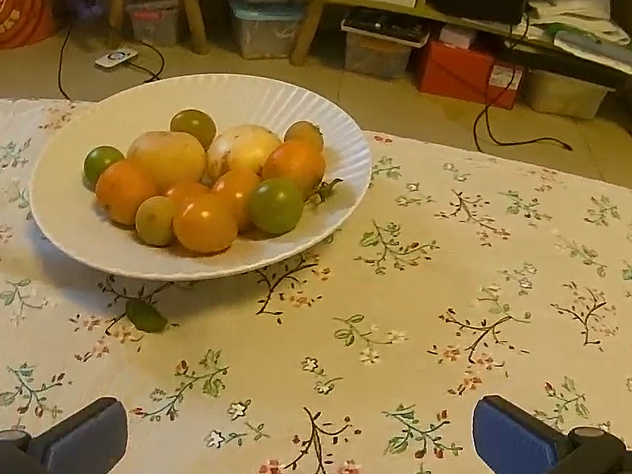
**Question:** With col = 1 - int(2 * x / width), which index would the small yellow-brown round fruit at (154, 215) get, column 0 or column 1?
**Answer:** column 1

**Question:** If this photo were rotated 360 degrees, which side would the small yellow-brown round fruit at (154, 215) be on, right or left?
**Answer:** left

